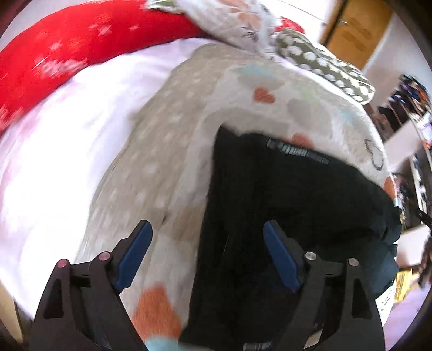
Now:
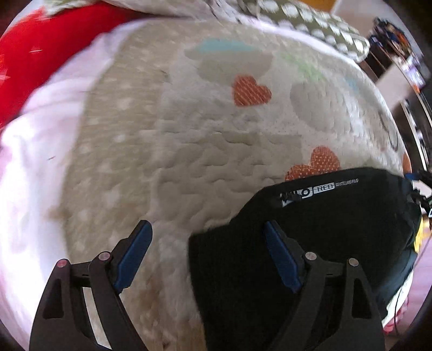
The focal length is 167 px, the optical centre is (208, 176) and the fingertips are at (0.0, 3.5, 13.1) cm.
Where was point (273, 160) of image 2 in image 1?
[267, 129]
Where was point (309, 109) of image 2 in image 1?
[298, 114]
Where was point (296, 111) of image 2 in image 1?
[289, 112]
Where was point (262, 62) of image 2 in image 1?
[276, 84]
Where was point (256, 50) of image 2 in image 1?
[275, 78]
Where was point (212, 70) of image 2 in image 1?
[245, 80]
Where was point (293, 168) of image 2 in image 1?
[279, 136]
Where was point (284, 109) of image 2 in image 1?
[281, 109]
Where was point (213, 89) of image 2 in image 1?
[243, 89]
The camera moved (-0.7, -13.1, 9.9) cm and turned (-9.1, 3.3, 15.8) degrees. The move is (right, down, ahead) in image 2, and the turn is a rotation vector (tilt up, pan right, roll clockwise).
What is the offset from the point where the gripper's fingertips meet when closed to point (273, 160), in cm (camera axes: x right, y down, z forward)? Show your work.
Same point in image 1: (267, 129)
Lens distortion: too large to triangulate
Depth ≈ 15.4 cm
Right of the camera ≈ 6.4 cm
Down from the camera ≈ -1.6 cm
From the fingertips = (right, down, depth) − fingertips = (6.4, -1.6, 15.4) − (0.0, 3.5, 13.1) = (6.4, -5.1, 2.3) cm
Would closing now pinch that exact spot? no
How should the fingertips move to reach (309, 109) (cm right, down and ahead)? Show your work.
Same point in image 1: (298, 114)
Lens distortion: too large to triangulate
Depth ≈ 17.4 cm
Right of the camera ≈ 13.1 cm
Down from the camera ≈ -8.7 cm
From the fingertips = (right, down, depth) − fingertips = (13.1, -8.7, 17.4) − (0.0, 3.5, 13.1) = (13.1, -12.2, 4.3) cm
Would closing now pinch that exact spot? no
